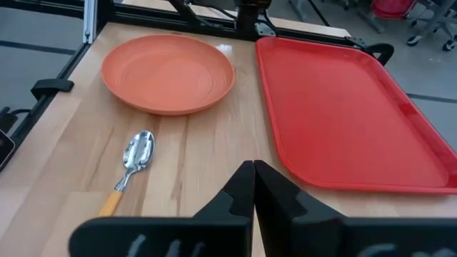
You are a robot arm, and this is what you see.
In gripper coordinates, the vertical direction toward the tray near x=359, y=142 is down.
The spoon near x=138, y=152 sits 25.6 centimeters from the gripper's fingertips.
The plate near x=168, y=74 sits 39.8 centimeters from the gripper's fingertips.
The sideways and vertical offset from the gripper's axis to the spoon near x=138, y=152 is 13.9 centimeters left and 8.8 centimeters down.
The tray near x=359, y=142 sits 39.0 centimeters from the gripper's fingertips.
